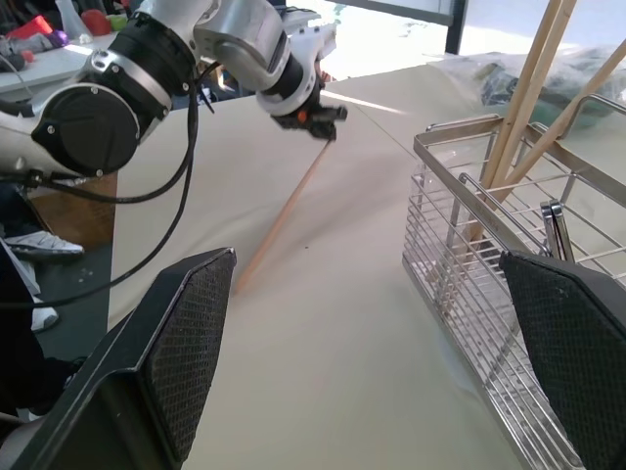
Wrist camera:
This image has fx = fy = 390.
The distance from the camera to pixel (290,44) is 355 millimetres.
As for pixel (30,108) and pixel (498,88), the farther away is pixel (498,88).
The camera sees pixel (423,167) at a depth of 287 millimetres.
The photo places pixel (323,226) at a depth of 423 millimetres.
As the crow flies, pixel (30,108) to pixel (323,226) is 274 millimetres.
